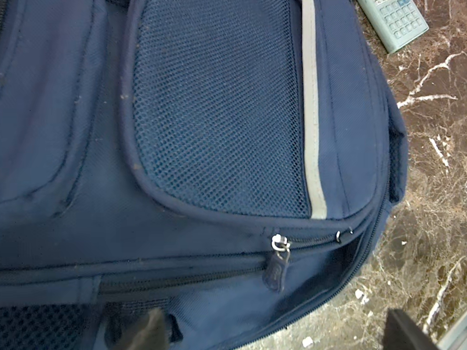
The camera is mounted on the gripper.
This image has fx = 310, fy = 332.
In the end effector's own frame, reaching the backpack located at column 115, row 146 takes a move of 2.6 inches to the left, 1.2 inches up and 2.1 inches forward.
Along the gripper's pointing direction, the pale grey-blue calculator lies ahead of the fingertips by 14.7 inches.
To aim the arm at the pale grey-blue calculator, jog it 5.8 inches to the right and 2.4 inches up.
